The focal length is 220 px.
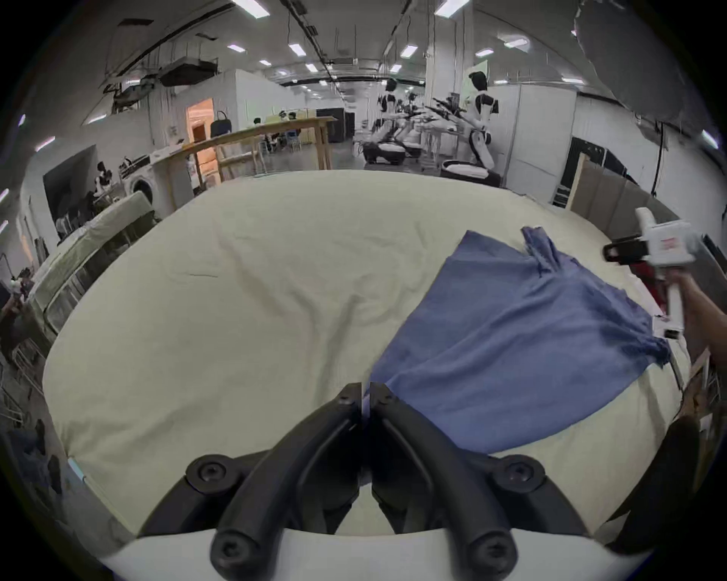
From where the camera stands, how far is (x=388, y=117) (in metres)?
2.664

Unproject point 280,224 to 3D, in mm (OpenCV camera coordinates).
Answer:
(-179, -143, 426)

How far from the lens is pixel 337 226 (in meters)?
0.415

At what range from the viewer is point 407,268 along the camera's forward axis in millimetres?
312

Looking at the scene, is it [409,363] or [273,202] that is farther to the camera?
[273,202]

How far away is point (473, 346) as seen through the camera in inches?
7.55

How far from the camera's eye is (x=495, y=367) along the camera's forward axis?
17.5 cm

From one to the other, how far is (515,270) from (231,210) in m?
0.710

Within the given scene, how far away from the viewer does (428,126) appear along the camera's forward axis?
3.060 meters

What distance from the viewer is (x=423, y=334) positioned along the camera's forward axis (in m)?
0.211

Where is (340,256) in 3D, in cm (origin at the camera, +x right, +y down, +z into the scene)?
(-3.6, -5.5, 33.2)

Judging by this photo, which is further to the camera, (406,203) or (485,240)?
(406,203)

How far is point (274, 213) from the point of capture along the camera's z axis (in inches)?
18.98

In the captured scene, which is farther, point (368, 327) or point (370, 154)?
point (370, 154)

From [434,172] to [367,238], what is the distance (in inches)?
131.94

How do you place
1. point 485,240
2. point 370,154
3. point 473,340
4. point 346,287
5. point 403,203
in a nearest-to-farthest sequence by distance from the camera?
1. point 473,340
2. point 346,287
3. point 485,240
4. point 403,203
5. point 370,154

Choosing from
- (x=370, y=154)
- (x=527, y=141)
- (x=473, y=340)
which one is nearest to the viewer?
(x=473, y=340)

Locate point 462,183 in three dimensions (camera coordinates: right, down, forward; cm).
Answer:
(44.1, -48.2, 82.1)

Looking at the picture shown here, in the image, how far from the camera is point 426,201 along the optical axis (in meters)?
0.564

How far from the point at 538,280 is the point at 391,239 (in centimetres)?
26.7

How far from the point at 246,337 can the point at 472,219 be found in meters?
0.547

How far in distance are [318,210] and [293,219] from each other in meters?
0.069

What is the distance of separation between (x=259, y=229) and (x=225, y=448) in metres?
0.404
